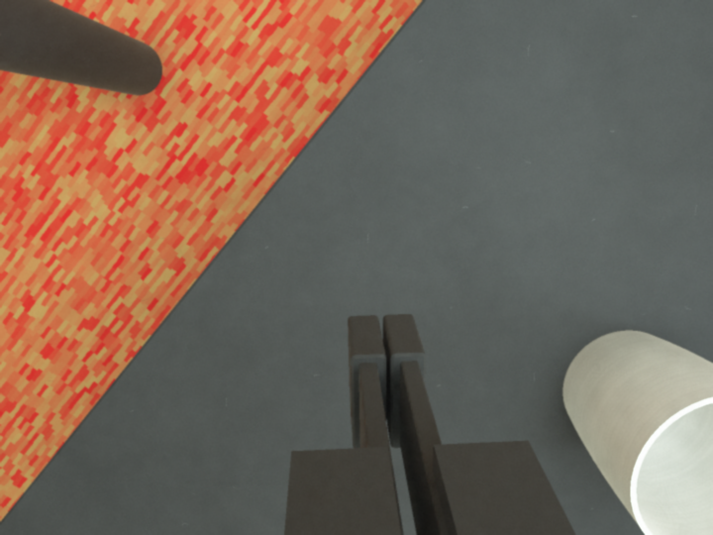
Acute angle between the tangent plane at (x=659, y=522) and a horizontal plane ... 89°
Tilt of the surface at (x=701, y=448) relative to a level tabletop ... 86°
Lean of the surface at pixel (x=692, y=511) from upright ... 2°
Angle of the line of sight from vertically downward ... 13°
